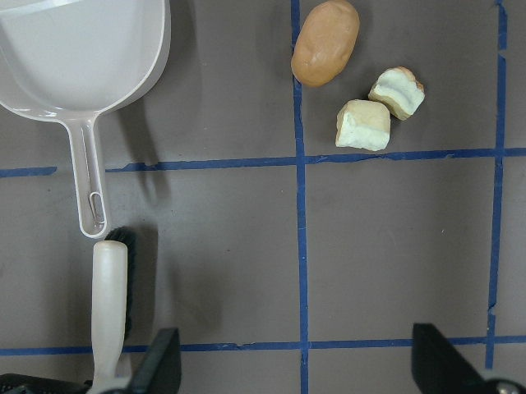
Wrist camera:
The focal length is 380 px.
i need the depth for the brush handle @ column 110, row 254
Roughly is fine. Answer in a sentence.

Seen from the camera, the brush handle @ column 110, row 254 lies at a depth of 43 centimetres.

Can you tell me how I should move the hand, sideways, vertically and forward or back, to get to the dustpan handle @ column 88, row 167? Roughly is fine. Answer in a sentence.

The three-part move needed to put the fingertips on the dustpan handle @ column 88, row 167 is 20 centimetres to the left, 6 centimetres up and 24 centimetres forward.

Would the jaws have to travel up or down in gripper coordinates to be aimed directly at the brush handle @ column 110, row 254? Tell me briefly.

You'd move down.

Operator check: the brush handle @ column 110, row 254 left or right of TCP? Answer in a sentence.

Aligning the TCP with the brush handle @ column 110, row 254 requires a shift to the left.

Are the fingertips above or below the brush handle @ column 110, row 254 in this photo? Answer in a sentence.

The fingertips appear below the brush handle @ column 110, row 254 in the photo.

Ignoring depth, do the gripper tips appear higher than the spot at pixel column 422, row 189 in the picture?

No.

